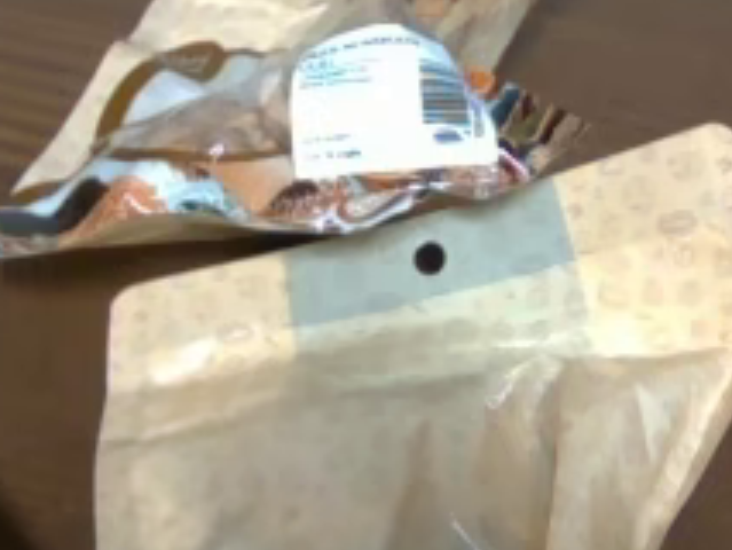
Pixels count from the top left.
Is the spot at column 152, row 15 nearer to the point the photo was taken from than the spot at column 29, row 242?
no
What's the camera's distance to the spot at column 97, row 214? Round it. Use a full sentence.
The range from the camera to the spot at column 97, row 214 is 28 centimetres.
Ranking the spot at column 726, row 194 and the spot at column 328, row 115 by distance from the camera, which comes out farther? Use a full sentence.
Of the spot at column 726, row 194 and the spot at column 328, row 115, the one with the larger depth is the spot at column 328, row 115.
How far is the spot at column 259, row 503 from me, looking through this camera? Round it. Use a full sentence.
The z-distance from the camera to the spot at column 259, row 503 is 22 centimetres.
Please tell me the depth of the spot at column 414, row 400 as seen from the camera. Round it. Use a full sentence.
Looking through the camera, the spot at column 414, row 400 is about 22 centimetres away.
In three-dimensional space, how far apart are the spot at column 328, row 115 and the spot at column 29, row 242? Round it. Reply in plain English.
Straight-line distance, the spot at column 328, row 115 to the spot at column 29, row 242: 8 centimetres.
